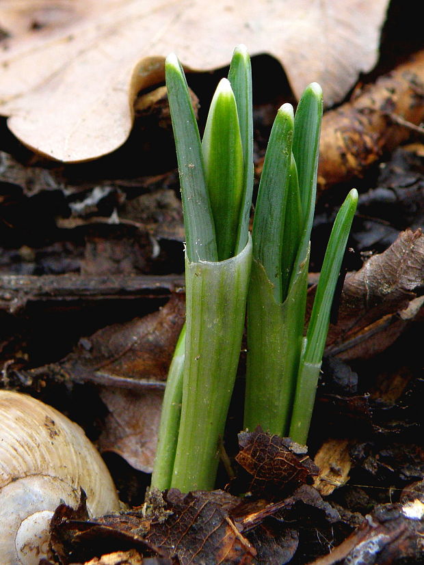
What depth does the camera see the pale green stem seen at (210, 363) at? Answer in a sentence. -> I'd estimate 5.1 inches.
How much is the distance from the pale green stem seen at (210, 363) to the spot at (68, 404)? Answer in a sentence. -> That's roughly 1.8 inches.
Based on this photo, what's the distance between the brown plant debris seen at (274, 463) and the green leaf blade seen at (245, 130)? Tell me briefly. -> Estimated: 2.0 inches.
